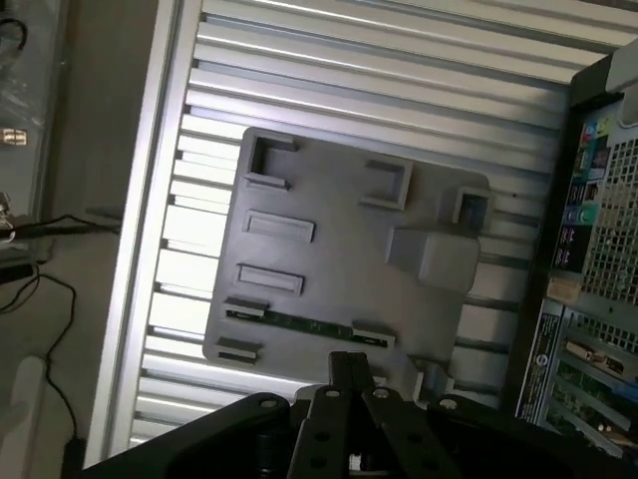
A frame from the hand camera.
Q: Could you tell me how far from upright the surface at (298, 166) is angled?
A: 87°
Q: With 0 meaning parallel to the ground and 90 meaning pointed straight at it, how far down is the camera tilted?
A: 88°
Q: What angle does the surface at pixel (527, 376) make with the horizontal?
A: 21°
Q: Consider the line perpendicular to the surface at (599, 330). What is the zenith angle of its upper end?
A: 86°
